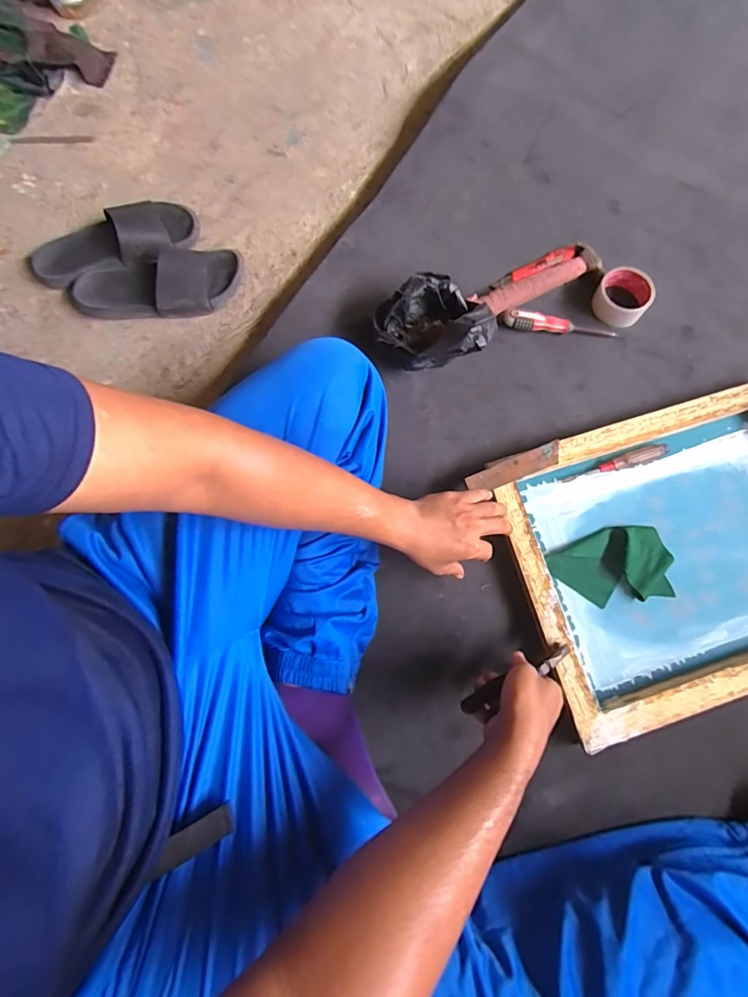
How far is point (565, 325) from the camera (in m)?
0.743
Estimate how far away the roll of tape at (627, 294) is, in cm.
76.6
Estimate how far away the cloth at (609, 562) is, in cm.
66.4
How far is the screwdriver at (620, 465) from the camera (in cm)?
69.2
